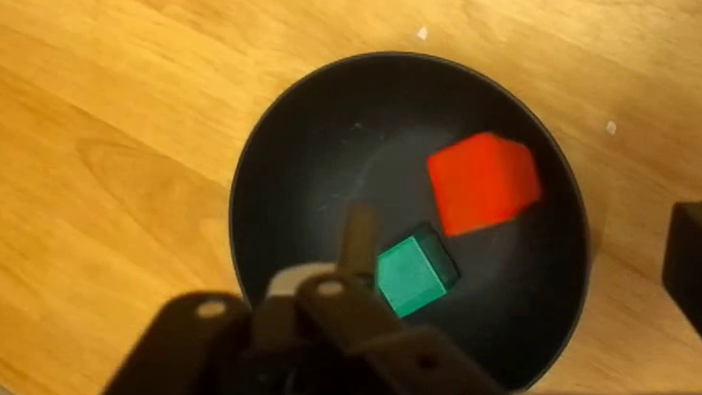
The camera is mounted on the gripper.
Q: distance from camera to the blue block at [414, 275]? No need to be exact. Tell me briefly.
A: Close to 359 mm.
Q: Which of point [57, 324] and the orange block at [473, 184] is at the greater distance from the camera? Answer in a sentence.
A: That would be point [57, 324].
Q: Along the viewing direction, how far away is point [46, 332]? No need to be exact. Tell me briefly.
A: About 505 mm.
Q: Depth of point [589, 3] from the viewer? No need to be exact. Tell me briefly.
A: Somewhere near 327 mm.
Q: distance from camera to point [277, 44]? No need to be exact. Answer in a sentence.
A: Point [277, 44] sits about 395 mm away.
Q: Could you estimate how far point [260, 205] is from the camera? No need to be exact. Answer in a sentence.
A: I'd say 357 mm.
